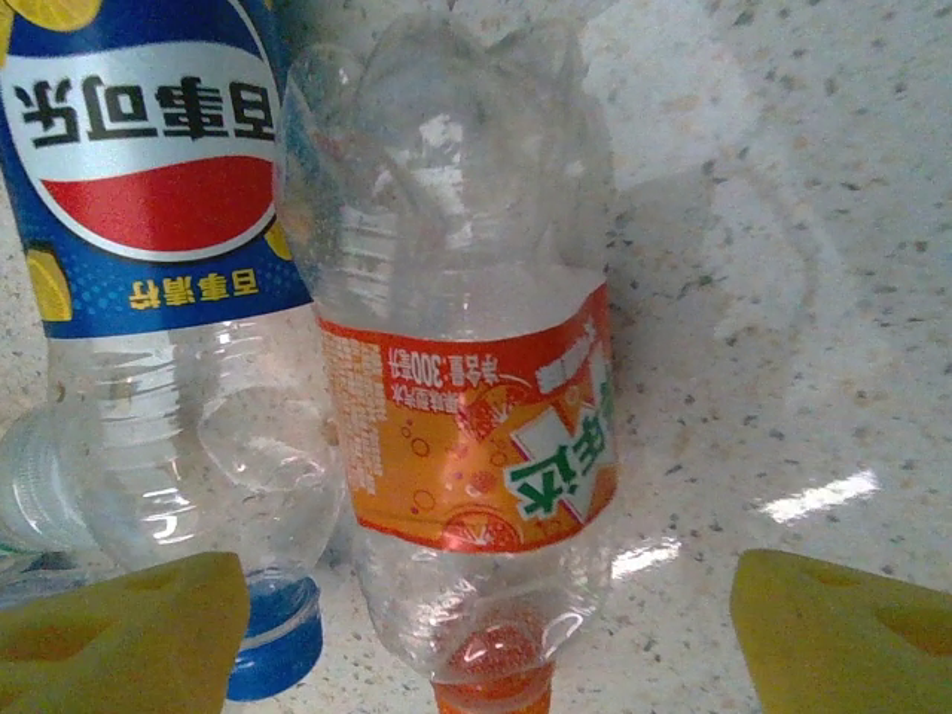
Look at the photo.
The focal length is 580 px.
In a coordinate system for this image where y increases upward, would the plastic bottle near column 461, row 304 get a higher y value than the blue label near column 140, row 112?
no
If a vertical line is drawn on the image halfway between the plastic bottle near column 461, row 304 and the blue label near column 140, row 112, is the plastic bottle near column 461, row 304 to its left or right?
right
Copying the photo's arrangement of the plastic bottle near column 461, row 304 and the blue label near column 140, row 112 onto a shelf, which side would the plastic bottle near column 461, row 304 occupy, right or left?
right
